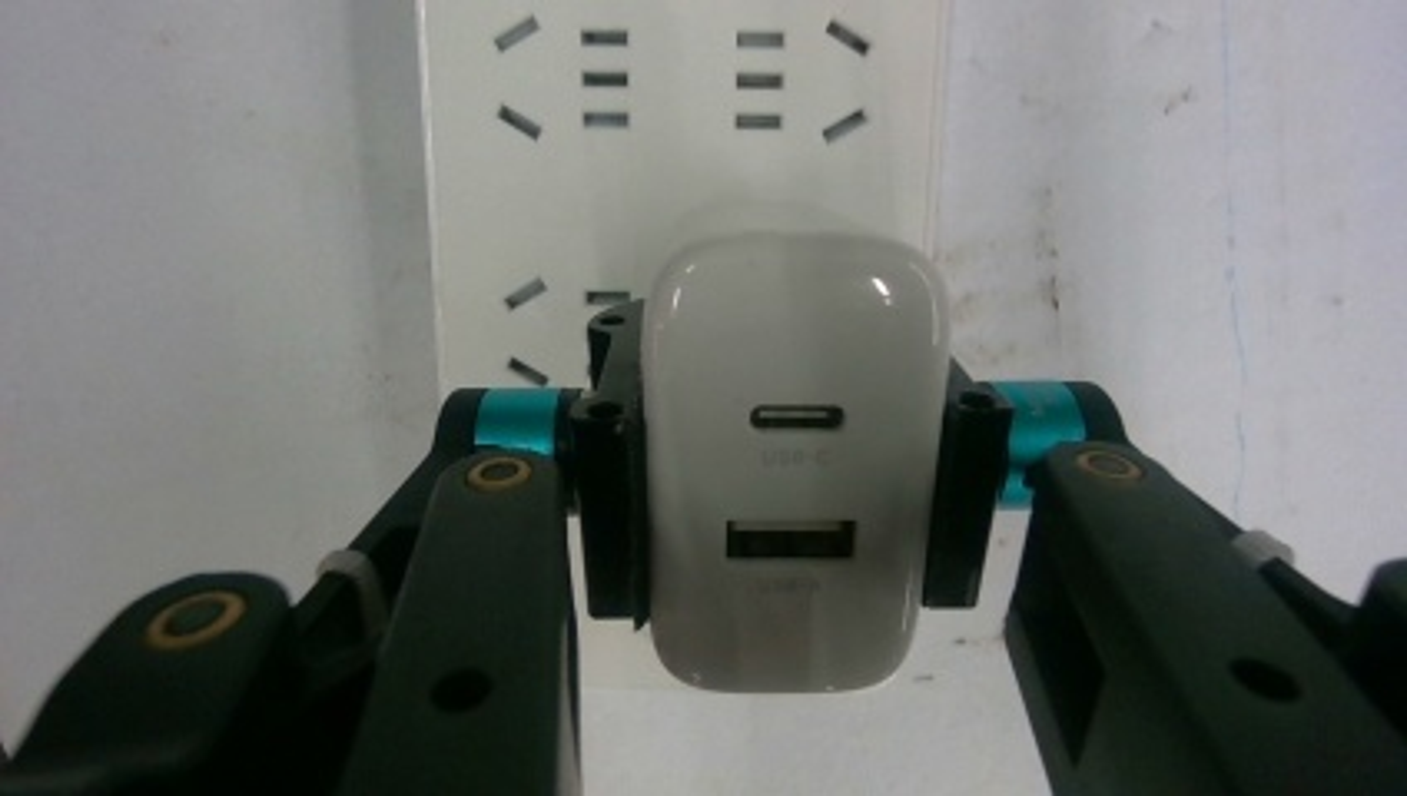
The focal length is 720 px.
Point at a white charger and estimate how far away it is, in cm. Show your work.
Pixel: (794, 343)
Opposite edges: (648, 462), (934, 462)
Size in the image = 934 - 648 = 286 px
Physical size ≈ 3.3 cm
Distance = focal length * physical size / size in the image = 720 * 3.3 / 286 = 8.3 cm
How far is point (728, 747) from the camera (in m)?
0.18
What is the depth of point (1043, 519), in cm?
7.5
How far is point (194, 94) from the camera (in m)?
0.15
